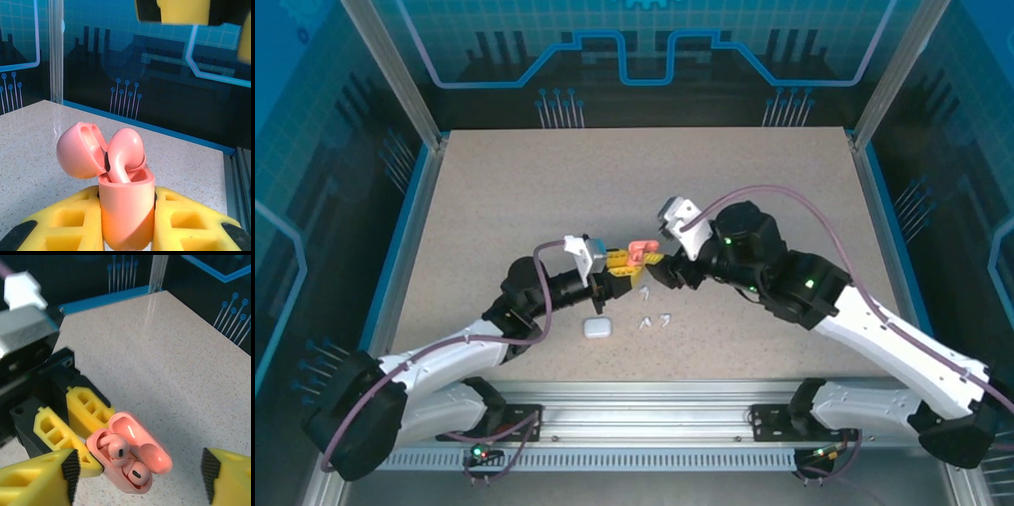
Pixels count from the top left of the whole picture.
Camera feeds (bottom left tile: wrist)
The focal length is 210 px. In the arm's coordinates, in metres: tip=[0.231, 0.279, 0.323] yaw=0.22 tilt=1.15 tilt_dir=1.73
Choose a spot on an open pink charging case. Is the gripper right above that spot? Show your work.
Open pink charging case: at (142, 451)
Going straight down, the gripper lands at: (127, 492)
Offset right in the image ≈ 0.009 m
Offset up in the image ≈ 0.027 m
Image right, in the arm's axes = (cos(yaw), sin(yaw)) = (cos(0.22), sin(0.22)) = (0.976, 0.218)
Image up, in the arm's axes = (-sin(yaw), cos(yaw)) = (-0.218, 0.976)
Move = offset right × image right + offset up × image up = 0.009 × (0.976, 0.218) + 0.027 × (-0.218, 0.976) = (0.003, 0.028) m
Goal = tip + move = (0.231, 0.279) + (0.003, 0.028) = (0.234, 0.307) m
Length of the move = √(0.003² + 0.028²) = 0.028 m
Lined up (within 0.02 m)? 0.028 ≥ 0.02, so no
